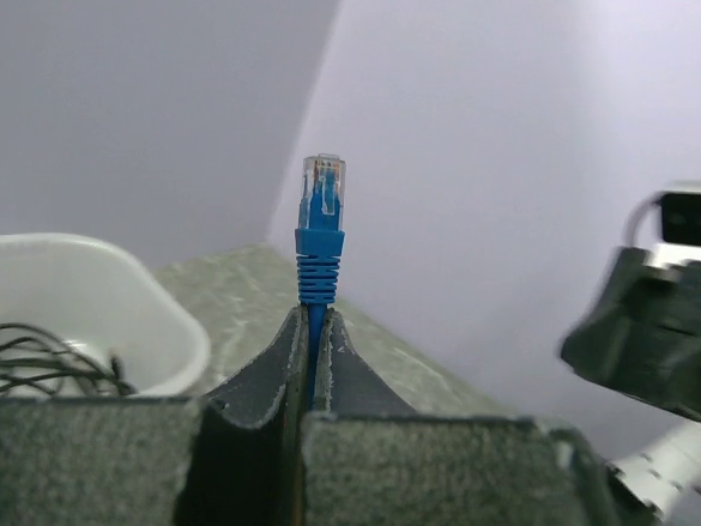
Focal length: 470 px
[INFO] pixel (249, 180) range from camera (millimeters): 923
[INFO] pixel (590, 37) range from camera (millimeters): 682
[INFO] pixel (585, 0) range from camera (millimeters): 676
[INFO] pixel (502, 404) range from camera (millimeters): 849
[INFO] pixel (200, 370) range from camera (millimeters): 448
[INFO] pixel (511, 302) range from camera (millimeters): 818
